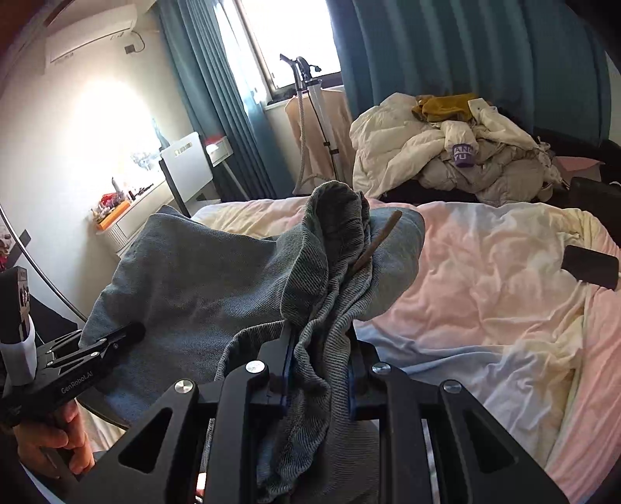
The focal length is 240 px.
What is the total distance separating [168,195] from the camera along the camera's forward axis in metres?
1.217

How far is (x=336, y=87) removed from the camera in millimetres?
1127

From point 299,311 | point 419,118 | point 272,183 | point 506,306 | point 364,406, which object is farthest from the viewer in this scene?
point 272,183

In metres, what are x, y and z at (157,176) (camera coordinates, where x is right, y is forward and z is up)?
(-1.011, 1.204, 0.533)

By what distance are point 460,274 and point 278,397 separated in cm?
36.8

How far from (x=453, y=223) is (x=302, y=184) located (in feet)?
4.359

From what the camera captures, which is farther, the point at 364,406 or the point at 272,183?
the point at 272,183

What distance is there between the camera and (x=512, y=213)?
0.364 m

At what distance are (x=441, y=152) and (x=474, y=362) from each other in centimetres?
78.5

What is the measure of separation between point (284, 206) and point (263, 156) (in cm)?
122.0

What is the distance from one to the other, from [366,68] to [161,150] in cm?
150.1

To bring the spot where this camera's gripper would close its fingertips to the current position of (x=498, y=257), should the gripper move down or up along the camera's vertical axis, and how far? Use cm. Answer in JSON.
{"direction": "up", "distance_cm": 4.1}

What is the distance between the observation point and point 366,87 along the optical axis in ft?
3.378

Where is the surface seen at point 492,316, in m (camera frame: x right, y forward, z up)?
(0.263, 0.274, -0.083)

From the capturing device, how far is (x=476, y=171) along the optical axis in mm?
664

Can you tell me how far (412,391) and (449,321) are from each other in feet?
0.965

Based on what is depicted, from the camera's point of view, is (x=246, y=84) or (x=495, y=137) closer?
(x=495, y=137)

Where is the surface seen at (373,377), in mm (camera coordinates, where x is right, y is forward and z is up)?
(19, 71, -39)

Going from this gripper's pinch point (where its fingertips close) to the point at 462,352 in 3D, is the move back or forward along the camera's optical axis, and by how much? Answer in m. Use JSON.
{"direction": "forward", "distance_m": 0.130}

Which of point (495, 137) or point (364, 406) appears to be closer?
point (364, 406)

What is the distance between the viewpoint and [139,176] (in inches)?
47.63

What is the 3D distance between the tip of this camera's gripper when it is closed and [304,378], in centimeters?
5.2

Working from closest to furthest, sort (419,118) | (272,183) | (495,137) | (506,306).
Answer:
(506,306) → (495,137) → (419,118) → (272,183)

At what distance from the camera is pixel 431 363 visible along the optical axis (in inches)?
10.40

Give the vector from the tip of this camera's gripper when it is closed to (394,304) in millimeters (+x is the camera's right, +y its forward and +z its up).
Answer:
(123, 224, -33)

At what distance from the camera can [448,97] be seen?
2.307 feet

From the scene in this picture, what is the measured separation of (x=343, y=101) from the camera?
1.151m
